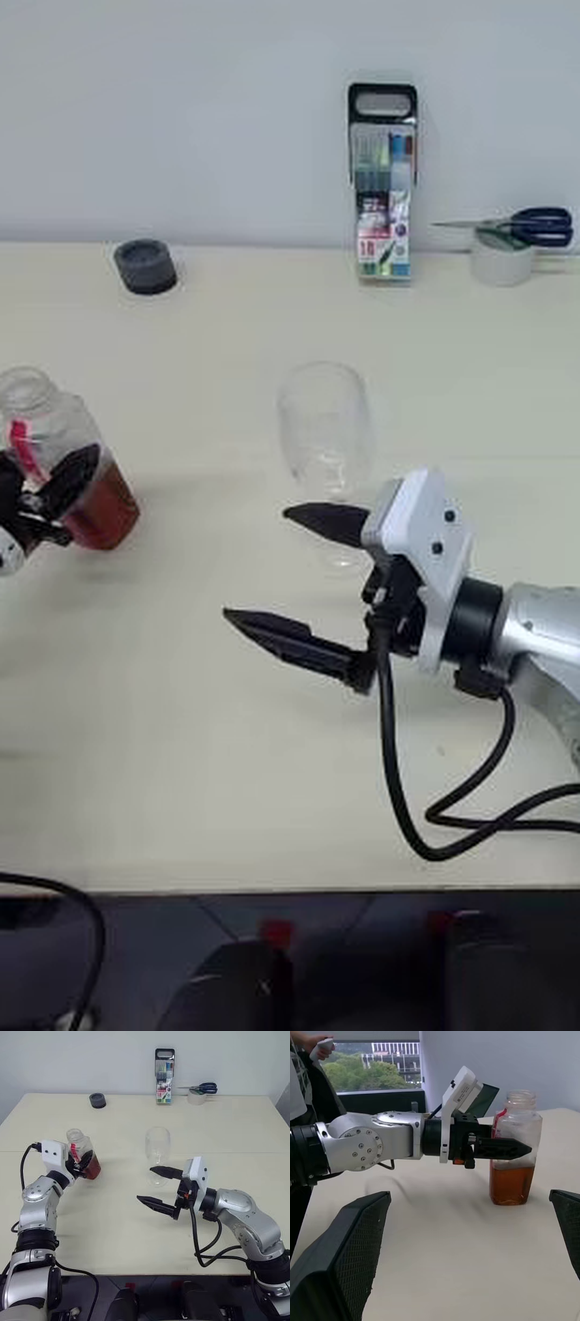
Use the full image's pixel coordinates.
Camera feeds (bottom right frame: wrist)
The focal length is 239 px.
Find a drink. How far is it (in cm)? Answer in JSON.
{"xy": [511, 1182], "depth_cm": 34.6}
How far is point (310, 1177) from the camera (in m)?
0.280
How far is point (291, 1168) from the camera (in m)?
0.263
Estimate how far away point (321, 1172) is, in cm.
28.1
